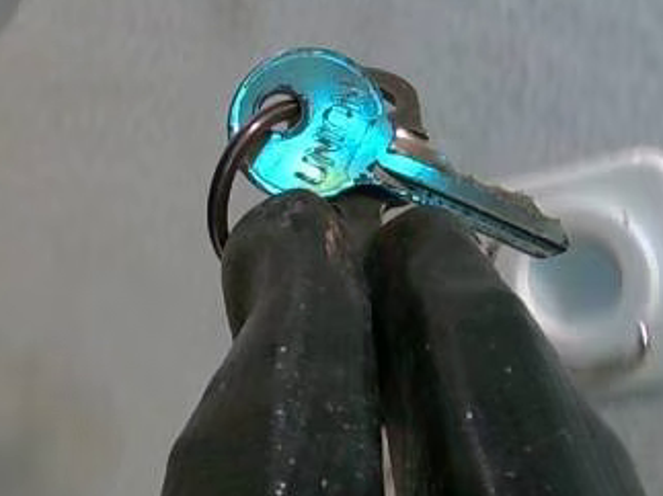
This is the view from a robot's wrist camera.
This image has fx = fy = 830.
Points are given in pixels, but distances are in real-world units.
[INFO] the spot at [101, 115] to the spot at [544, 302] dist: 0.139 metres
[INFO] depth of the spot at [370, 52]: 0.187 metres
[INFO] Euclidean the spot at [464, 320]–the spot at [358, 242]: 0.029 metres
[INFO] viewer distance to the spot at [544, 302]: 0.155 metres
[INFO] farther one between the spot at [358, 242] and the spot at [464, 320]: The spot at [358, 242]
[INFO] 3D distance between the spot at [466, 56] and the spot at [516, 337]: 0.115 metres
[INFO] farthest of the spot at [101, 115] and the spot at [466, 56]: The spot at [101, 115]
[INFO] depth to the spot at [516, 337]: 0.071 metres
